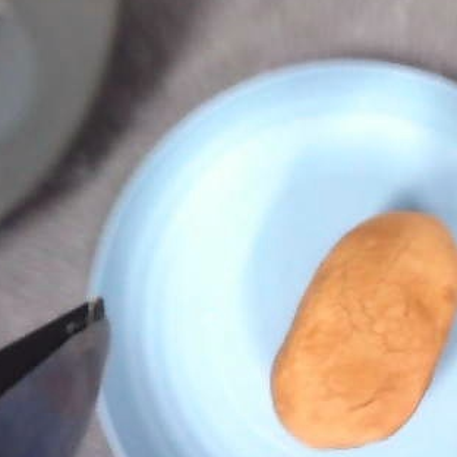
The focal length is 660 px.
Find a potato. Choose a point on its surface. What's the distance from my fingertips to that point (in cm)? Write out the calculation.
Where the fingertips would meet: at (305, 315), depth ≈ 13.4 cm
Potato: at (371, 328), depth ≈ 21.5 cm
Ahead = object depth - fingertip depth = 21.5 - 13.4 = 8.1 cm
Right of the fingertips ≈ 2.1 cm
Down from the fingertips ≈ 2.0 cm
Total distance = √(ahead² + right² + down²) = √(8.1² + 2.1² + 2.0²) = 8.6 cm
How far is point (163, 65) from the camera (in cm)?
30.5
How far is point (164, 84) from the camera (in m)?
0.303
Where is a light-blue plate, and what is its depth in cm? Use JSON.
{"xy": [221, 230], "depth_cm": 28.1}
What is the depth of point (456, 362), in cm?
26.2
